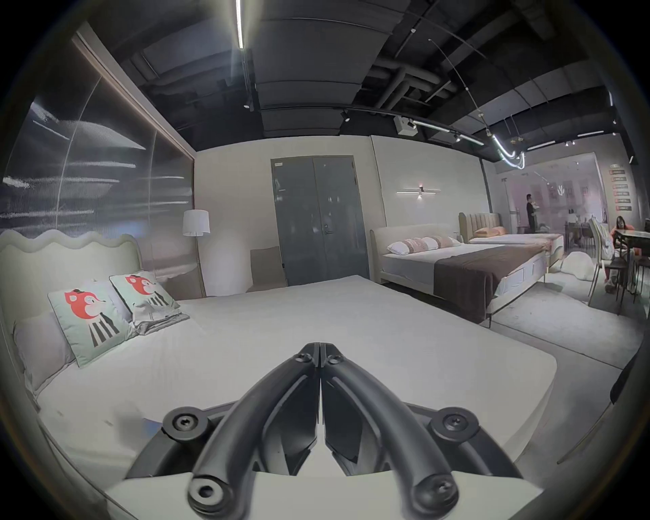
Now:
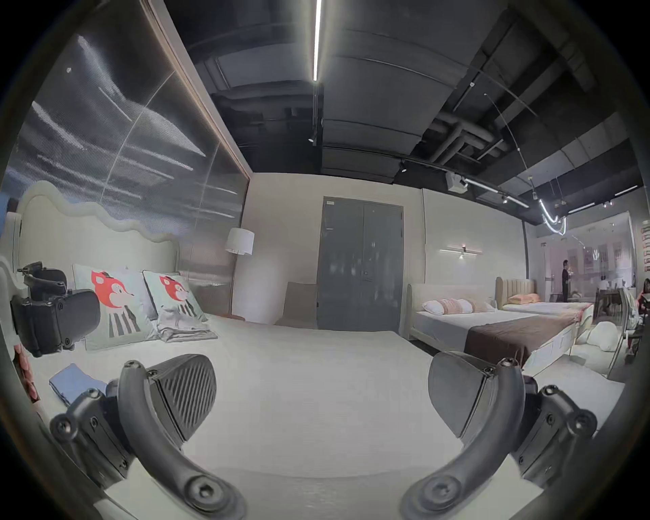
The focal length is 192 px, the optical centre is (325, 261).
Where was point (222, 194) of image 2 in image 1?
[169, 181]
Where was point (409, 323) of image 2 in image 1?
[377, 267]
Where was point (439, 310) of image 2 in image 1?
[404, 250]
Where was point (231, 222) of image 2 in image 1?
[183, 207]
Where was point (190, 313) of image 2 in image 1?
[161, 303]
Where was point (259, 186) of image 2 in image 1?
[204, 163]
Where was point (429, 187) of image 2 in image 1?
[377, 133]
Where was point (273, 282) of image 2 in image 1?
[238, 255]
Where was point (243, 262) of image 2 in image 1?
[204, 243]
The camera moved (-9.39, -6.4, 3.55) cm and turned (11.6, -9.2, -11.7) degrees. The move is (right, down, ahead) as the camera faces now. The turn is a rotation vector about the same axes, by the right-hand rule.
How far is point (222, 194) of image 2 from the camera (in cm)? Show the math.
Same point in image 1: (169, 181)
Lens distortion: too large to triangulate
Depth: about 233.7 cm
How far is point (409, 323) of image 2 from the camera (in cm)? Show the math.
Same point in image 1: (377, 267)
Lens distortion: too large to triangulate
Depth: about 285.1 cm
